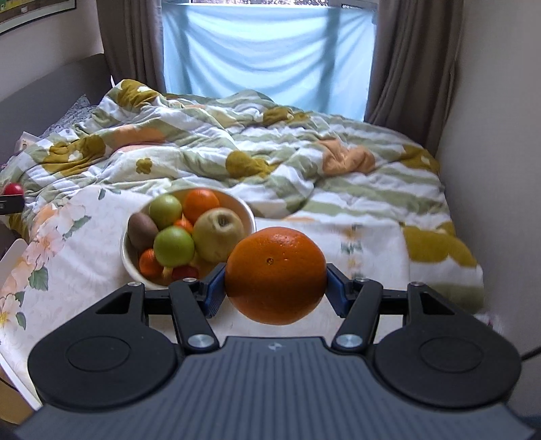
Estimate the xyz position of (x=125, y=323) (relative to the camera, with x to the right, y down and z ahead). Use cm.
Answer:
(-4.2, 3.3, 5.8)

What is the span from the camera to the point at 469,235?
734 mm

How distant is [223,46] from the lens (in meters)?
1.283

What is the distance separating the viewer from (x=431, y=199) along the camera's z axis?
0.712 meters

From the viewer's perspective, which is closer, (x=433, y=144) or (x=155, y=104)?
(x=155, y=104)

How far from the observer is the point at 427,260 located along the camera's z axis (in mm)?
460

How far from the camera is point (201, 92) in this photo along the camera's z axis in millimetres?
1497

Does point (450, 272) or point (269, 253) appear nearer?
point (269, 253)

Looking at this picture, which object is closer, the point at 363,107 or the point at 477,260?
the point at 477,260

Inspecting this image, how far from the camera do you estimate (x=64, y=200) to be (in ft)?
2.258

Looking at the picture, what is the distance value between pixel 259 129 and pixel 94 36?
55.22 inches

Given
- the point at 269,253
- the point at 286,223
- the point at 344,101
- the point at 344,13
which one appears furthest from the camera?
the point at 344,101

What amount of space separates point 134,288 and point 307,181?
0.697 m

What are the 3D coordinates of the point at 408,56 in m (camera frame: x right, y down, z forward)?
(0.659, -0.741, 0.937)

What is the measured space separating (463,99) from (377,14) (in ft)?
1.887

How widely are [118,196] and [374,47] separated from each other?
1286 millimetres

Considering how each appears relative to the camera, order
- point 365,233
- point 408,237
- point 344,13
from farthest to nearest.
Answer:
1. point 344,13
2. point 408,237
3. point 365,233

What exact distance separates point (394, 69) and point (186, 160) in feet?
3.473

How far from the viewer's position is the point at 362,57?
1.170m

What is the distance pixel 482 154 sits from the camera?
69.1cm

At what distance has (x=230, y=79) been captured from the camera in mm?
1416

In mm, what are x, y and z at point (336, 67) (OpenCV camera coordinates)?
(357, -800, 1248)

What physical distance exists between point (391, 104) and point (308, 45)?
562 mm
